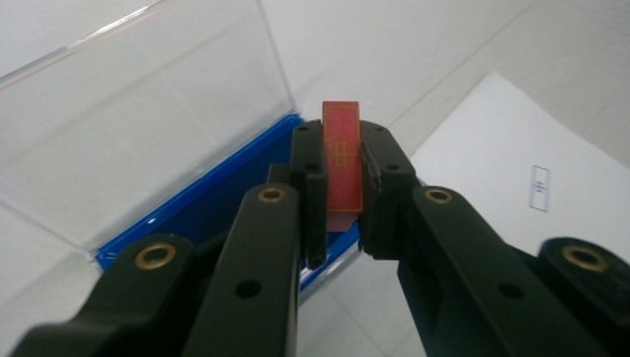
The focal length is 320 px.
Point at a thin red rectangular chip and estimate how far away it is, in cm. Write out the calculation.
Pixel: (342, 158)
Endpoints: (340, 101), (345, 229)
Span in pixels = √((345 - 340)² + (229 - 101)²) = 128 px
Actual span ≈ 4.3 cm
Depth = focal length · actual span / span in pixels = 320 · 4.3 / 128 = 10.8 cm
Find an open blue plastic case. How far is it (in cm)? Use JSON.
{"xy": [223, 195], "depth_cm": 17.7}
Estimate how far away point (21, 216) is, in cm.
18.3
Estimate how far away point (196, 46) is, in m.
0.232
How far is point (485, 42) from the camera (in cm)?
24.4
